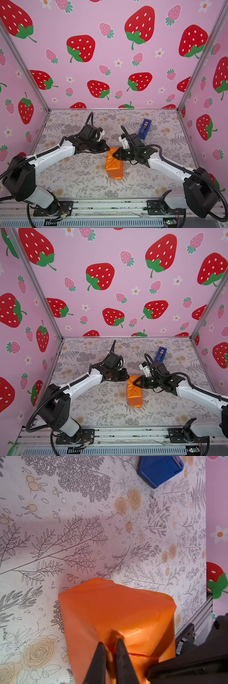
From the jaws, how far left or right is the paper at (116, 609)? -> 0.4 cm right
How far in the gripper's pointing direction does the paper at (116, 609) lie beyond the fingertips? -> ~3.3 cm
